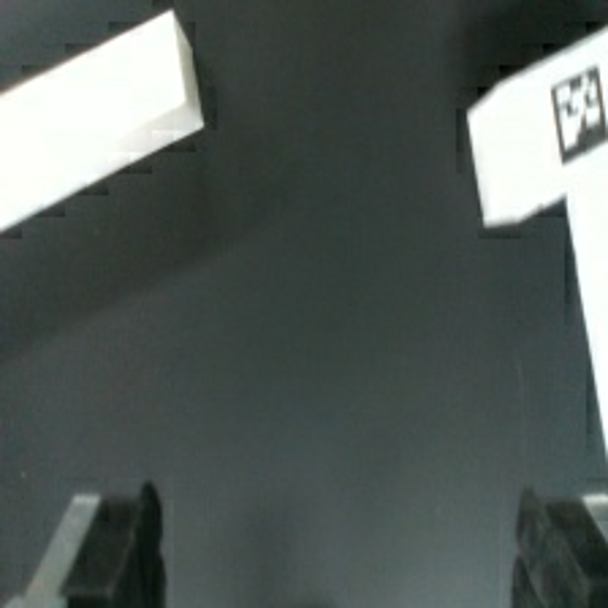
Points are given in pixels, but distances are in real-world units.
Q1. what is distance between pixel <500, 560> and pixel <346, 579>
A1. I'd say 7.3cm.

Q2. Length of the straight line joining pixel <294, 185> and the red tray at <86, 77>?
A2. I can't answer that: there isn't a red tray in the photo.

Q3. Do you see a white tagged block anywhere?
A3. Yes

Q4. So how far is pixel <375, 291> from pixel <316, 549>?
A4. Close to 7.4cm.

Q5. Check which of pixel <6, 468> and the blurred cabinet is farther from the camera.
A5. This photo doesn't show any blurred cabinet.

